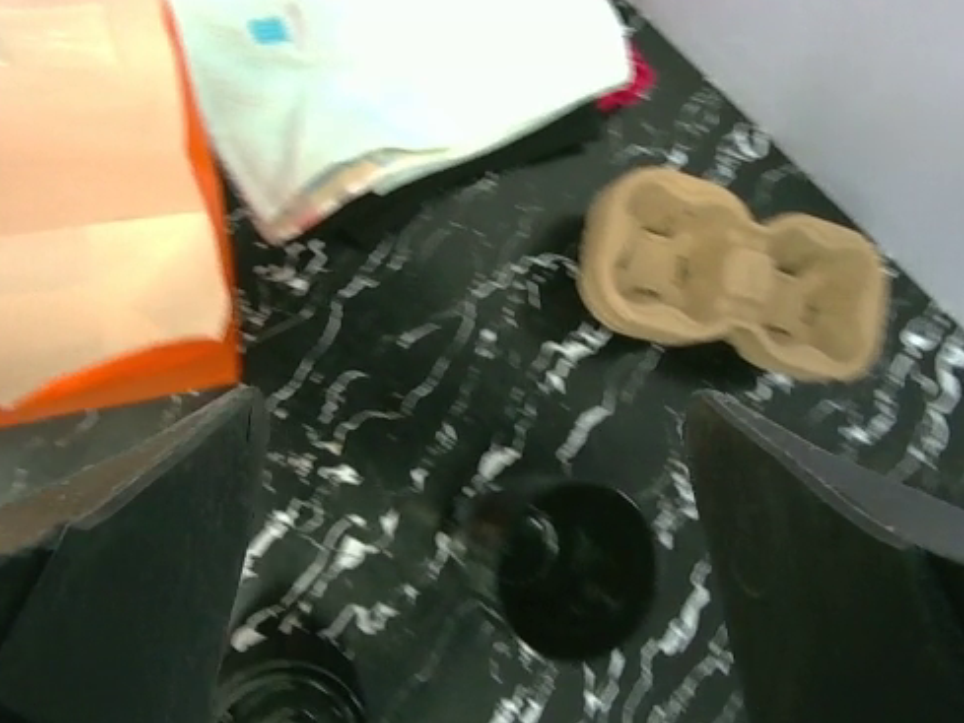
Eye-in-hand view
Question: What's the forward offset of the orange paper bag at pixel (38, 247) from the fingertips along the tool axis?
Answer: 0.241 m

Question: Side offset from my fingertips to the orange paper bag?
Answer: left 0.262 m

